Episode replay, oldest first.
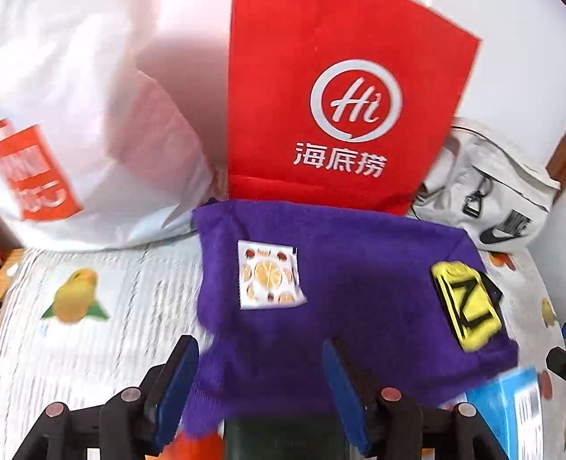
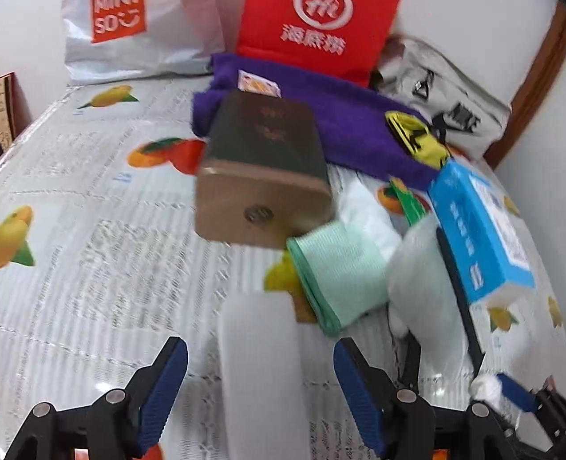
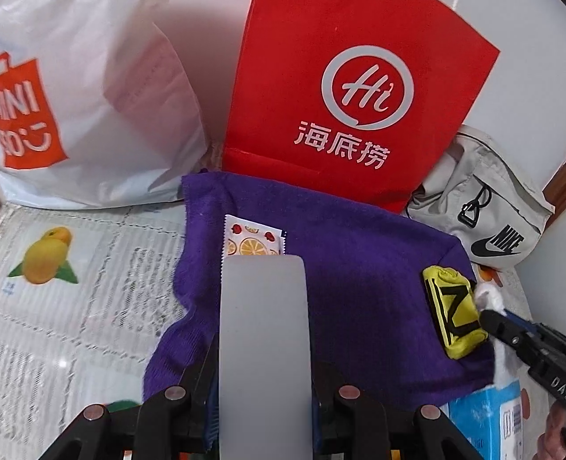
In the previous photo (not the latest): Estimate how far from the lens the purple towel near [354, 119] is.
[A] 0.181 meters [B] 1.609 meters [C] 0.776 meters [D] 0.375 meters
[D]
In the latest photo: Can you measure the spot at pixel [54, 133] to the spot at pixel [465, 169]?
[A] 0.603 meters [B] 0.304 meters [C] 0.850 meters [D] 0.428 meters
[D]
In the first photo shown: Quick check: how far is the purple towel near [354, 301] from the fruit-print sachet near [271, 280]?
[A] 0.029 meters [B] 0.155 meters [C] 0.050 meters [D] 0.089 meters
[D]
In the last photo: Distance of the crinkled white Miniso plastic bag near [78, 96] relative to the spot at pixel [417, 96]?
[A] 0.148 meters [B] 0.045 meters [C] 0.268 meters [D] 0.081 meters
[C]
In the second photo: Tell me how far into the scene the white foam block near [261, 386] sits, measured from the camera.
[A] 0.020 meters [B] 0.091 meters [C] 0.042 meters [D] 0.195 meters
[B]
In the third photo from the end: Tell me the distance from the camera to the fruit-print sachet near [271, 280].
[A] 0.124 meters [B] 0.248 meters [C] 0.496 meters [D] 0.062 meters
[B]
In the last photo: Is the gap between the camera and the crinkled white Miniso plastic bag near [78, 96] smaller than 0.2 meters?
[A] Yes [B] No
[A]
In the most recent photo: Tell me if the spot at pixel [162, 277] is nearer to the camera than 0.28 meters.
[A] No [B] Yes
[B]
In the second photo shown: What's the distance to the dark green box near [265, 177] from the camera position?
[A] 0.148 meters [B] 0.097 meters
[A]
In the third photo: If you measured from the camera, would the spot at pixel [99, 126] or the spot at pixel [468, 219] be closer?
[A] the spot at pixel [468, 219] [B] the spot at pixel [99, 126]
[B]
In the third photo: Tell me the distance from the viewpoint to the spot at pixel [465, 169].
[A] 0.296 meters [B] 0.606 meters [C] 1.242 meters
[A]
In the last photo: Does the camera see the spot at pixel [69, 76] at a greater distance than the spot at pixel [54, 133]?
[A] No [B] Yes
[A]
